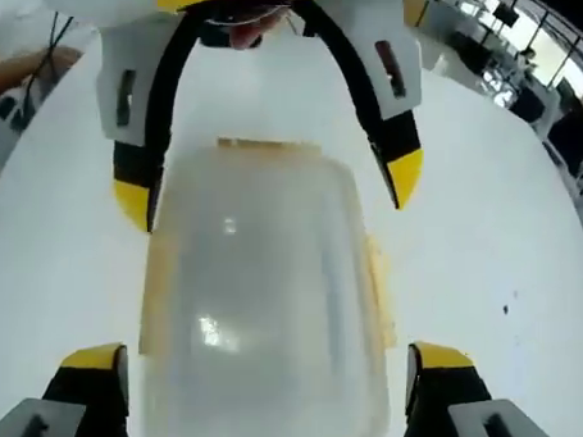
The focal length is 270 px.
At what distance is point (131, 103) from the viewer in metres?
0.10

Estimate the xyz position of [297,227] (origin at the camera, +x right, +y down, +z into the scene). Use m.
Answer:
(0.005, 0.007, 0.213)

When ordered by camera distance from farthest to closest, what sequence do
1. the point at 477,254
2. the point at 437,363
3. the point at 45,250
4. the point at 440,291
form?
the point at 477,254, the point at 440,291, the point at 45,250, the point at 437,363

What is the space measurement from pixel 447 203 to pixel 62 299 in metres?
0.39

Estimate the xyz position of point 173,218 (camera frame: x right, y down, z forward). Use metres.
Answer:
(-0.090, 0.000, 0.195)

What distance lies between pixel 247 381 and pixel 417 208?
0.733 ft

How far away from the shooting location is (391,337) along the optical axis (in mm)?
188

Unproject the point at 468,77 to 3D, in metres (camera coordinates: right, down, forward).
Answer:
(2.538, -1.949, 2.845)

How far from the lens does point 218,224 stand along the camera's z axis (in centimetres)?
19.8

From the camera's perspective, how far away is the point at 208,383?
13.9 cm

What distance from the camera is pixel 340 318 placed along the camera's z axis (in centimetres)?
18.3

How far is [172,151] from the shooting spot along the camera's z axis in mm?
232

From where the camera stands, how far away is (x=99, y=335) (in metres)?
0.14

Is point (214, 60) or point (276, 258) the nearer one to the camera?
point (276, 258)

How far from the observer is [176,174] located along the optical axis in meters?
0.22

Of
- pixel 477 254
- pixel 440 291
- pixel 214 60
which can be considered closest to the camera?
pixel 440 291

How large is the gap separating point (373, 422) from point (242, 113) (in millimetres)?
310

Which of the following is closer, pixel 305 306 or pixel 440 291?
pixel 305 306

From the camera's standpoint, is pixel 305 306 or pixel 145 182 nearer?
pixel 145 182

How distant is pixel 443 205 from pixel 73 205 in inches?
14.79

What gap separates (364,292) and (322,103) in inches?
9.10

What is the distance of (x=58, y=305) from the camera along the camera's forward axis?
14.2 centimetres

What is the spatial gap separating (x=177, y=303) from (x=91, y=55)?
0.45 m
